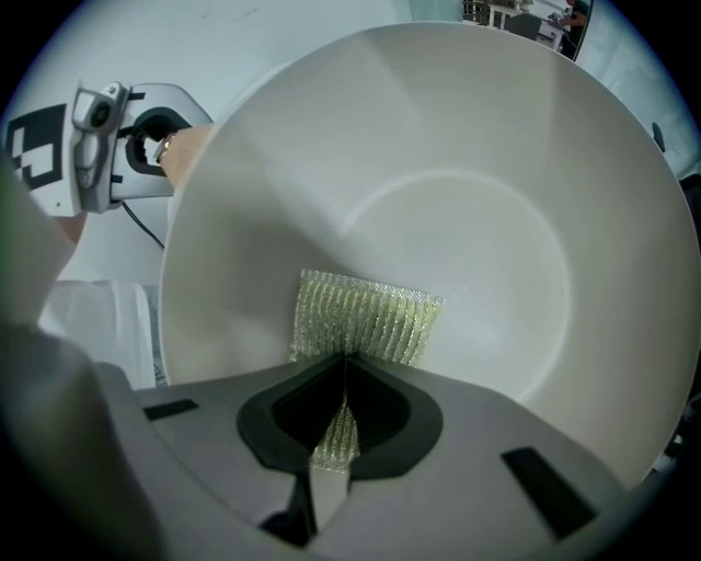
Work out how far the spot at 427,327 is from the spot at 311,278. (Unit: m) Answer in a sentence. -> The segment joining the spot at 427,327 and the spot at 311,278 has a length of 0.10 m.
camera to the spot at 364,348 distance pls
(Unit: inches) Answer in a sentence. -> The camera sees the spot at 364,348 at a depth of 5 in.
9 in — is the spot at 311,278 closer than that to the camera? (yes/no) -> yes
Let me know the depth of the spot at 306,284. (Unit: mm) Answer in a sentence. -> Measured from the camera, the spot at 306,284 is 123 mm away.
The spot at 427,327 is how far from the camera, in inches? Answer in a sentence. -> Relative to the camera, the spot at 427,327 sits at a depth of 5 in.
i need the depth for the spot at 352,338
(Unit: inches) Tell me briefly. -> The spot at 352,338 sits 5 in from the camera.
